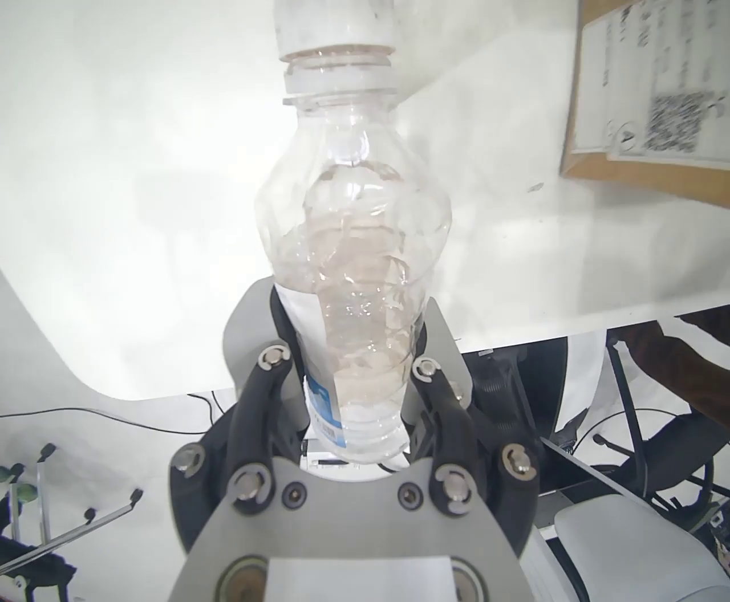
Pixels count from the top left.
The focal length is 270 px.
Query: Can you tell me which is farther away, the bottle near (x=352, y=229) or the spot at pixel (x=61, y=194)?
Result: spot at pixel (x=61, y=194)
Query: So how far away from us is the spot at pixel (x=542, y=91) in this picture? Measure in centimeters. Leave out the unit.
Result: 16.7
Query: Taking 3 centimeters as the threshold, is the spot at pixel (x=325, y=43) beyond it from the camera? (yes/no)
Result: Yes
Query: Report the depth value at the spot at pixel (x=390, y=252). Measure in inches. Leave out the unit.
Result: 3.4
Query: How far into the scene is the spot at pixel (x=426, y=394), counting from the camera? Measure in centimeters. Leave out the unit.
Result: 8.5
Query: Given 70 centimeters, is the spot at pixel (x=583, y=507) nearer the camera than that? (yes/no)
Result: Yes
